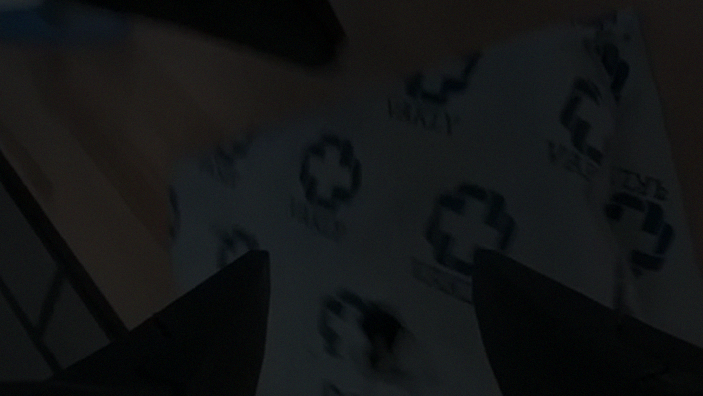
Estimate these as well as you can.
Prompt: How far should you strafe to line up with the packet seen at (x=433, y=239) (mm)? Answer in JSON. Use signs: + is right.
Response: {"right_mm": 22}

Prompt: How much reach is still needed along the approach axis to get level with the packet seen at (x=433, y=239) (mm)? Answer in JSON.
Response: {"answer_mm": 65}

